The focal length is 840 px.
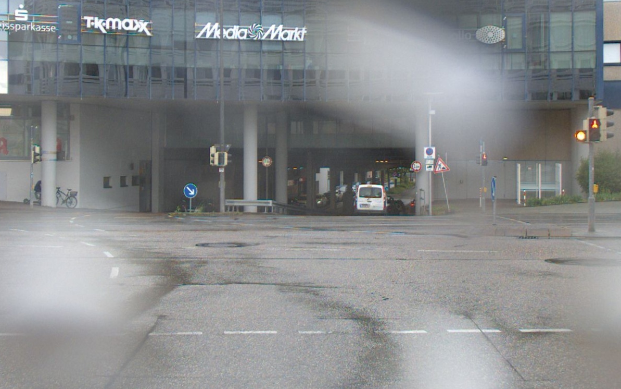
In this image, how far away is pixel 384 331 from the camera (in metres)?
8.05

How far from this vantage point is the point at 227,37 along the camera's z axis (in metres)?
44.3

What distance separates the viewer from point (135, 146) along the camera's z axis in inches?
2148

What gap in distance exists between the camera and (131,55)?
43.0 m

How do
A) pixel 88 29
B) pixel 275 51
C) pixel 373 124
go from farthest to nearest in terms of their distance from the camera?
pixel 373 124 > pixel 275 51 > pixel 88 29

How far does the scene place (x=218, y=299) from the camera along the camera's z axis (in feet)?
32.8

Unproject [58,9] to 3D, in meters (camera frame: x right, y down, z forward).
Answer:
(-12.67, -8.86, 41.14)

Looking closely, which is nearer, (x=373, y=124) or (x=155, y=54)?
(x=155, y=54)

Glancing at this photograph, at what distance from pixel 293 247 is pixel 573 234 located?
24.5 ft

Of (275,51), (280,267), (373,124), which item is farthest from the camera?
(373,124)

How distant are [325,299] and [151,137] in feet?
159

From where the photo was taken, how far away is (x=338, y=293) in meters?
10.5

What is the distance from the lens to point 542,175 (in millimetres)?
49235

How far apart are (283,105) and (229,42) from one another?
11420 millimetres

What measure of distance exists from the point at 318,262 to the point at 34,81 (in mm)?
30478

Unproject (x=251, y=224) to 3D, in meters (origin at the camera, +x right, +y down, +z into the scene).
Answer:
(-1.80, 0.87, 25.78)

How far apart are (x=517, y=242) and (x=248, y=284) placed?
8.79 m

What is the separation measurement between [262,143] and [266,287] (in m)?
46.3

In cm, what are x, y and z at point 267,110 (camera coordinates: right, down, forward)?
(-290, -540, 5677)

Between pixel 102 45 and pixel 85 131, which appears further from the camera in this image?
pixel 85 131

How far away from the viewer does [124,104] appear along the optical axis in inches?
2080

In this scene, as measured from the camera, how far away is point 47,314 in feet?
28.9

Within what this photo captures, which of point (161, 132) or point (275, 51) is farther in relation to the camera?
point (161, 132)
